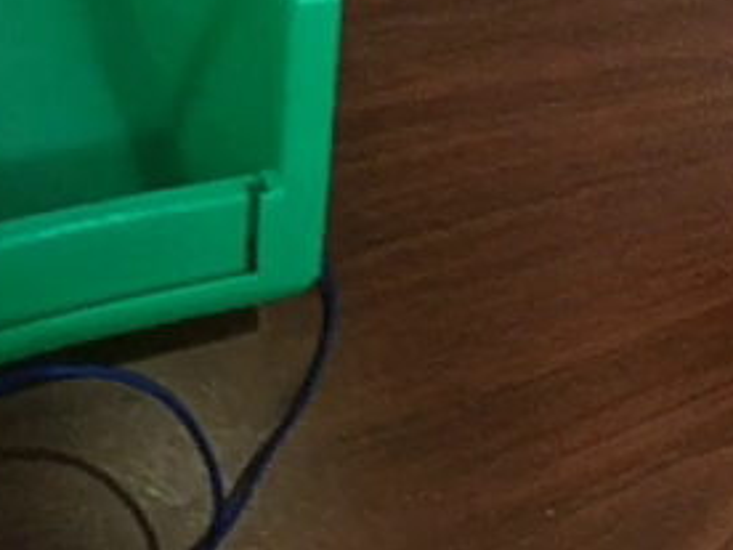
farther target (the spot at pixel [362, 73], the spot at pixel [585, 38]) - the spot at pixel [585, 38]
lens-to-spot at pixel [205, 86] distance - 0.197 m
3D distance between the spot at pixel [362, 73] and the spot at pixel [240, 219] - 0.092 m
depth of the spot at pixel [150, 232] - 0.167 m
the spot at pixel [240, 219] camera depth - 0.177 m
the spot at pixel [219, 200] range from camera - 0.173 m
